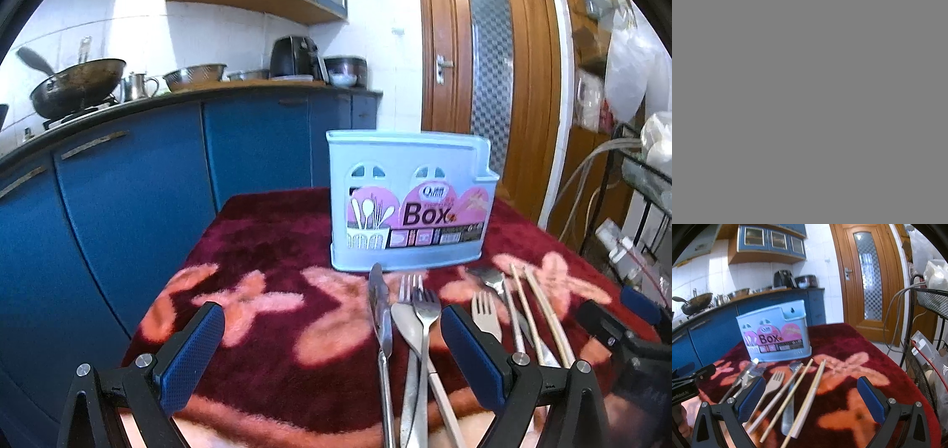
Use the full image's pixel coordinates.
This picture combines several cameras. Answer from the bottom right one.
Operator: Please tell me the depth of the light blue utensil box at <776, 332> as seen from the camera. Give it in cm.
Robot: 26.2
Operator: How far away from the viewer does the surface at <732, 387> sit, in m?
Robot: 0.178
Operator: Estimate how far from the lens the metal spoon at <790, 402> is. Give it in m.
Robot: 0.146
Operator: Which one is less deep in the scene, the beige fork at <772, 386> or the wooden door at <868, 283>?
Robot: beige fork
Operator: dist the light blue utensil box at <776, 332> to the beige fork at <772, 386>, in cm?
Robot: 12.9
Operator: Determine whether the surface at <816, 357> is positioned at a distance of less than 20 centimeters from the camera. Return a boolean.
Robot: False
